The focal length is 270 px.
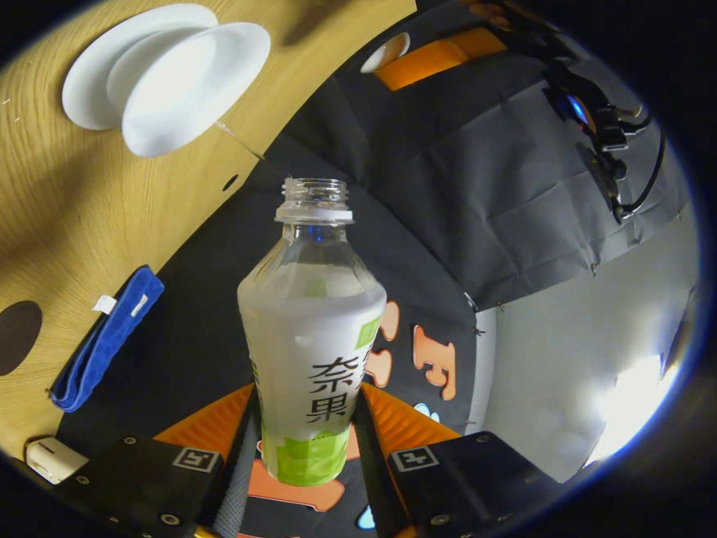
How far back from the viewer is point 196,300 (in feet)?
1.492

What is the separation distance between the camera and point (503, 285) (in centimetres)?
129.8

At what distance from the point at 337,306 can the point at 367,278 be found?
0.018 meters

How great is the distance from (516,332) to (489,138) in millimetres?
1351

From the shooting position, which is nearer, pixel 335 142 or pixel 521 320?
pixel 335 142

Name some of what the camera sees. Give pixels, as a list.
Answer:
- teacup (189, 84)
- water bottle (309, 336)

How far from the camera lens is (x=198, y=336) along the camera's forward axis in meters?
0.422

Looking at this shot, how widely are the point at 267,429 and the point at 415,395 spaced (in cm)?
82.4

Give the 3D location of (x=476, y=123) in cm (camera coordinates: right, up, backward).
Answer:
(49.2, 61.5, -80.2)

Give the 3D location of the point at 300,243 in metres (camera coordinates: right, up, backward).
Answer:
(-0.019, 0.010, -0.086)

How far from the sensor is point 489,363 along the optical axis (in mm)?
1448

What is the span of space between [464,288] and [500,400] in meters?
0.899

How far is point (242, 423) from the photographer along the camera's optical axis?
0.079m

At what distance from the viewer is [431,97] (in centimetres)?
74.7

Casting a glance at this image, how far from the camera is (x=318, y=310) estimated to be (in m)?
0.073

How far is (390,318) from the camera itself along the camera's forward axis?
0.809 meters

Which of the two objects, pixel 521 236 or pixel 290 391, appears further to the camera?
pixel 521 236

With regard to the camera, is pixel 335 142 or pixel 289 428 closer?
pixel 289 428
